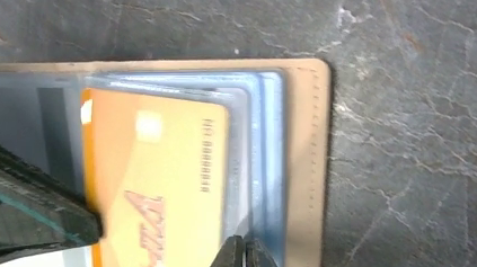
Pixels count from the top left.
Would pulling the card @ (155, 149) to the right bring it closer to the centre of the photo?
yes
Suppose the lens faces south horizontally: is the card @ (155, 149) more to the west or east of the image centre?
east
